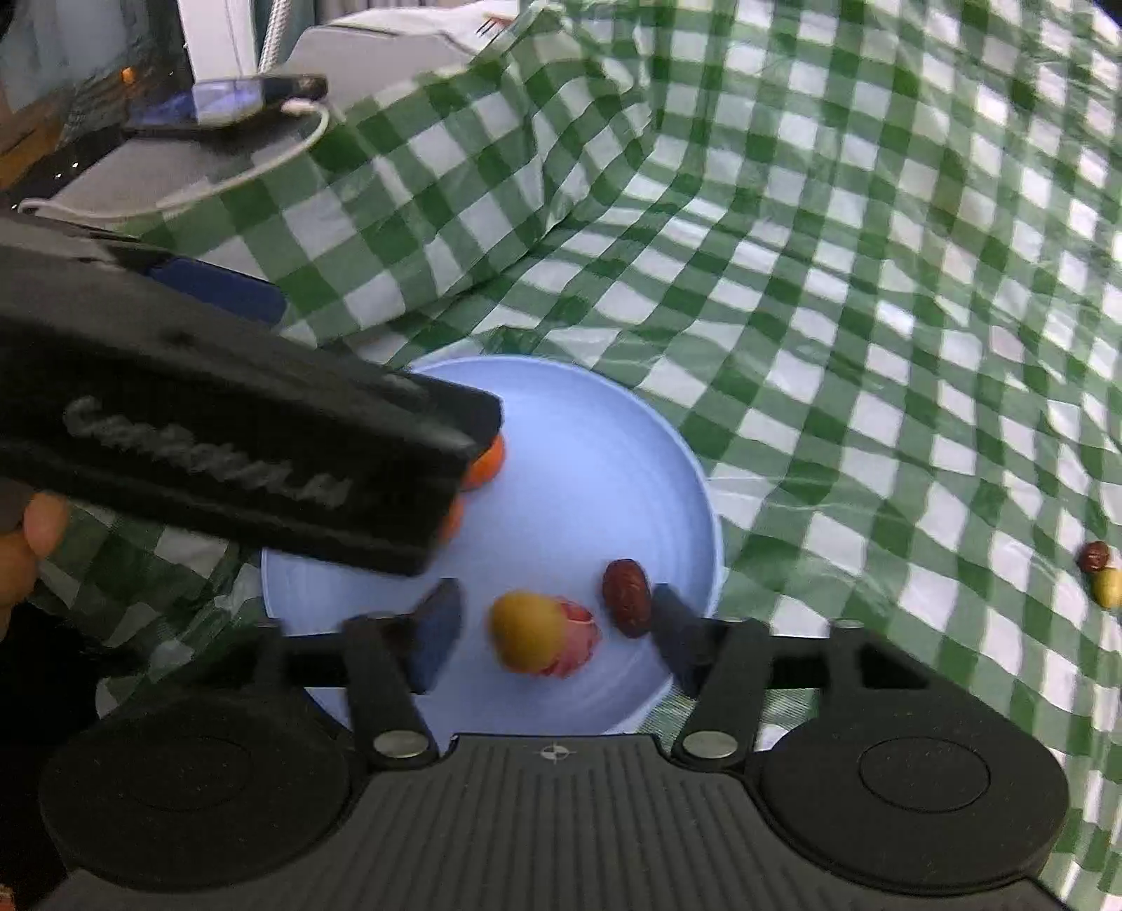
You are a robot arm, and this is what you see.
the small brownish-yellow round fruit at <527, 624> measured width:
2.8 centimetres.
